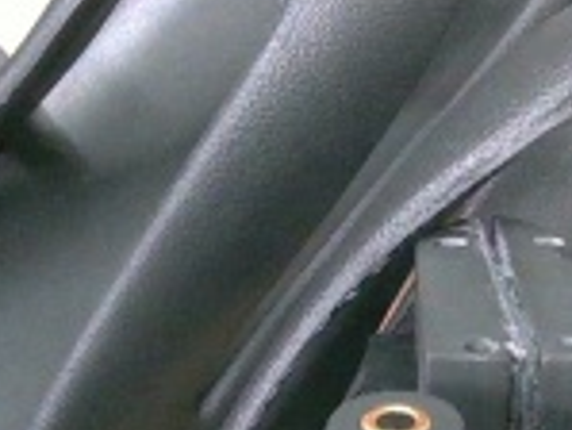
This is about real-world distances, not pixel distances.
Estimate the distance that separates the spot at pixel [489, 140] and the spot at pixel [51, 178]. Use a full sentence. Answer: The actual distance between the spot at pixel [489, 140] and the spot at pixel [51, 178] is close to 11.4 centimetres.
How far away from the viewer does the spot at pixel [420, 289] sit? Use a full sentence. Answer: The distance between the lens and the spot at pixel [420, 289] is 8.9 centimetres.
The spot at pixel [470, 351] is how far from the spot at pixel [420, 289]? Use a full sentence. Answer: The distance separating the spot at pixel [420, 289] and the spot at pixel [470, 351] is roughly 1.3 centimetres.
